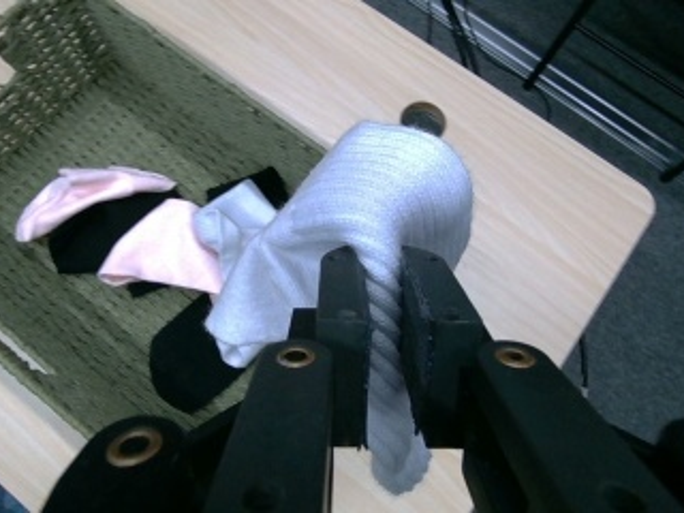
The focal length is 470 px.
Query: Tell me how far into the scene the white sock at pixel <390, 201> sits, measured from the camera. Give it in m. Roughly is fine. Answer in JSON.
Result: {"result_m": 0.12}
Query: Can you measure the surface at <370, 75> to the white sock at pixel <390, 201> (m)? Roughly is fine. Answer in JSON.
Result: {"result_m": 0.43}
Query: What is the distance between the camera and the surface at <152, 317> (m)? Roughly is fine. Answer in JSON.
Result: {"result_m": 0.43}
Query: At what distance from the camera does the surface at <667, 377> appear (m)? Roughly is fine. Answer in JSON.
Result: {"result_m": 1.08}
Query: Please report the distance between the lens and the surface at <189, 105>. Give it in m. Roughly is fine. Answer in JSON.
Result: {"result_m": 0.47}
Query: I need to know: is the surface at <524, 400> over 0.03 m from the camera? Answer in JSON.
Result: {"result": true}
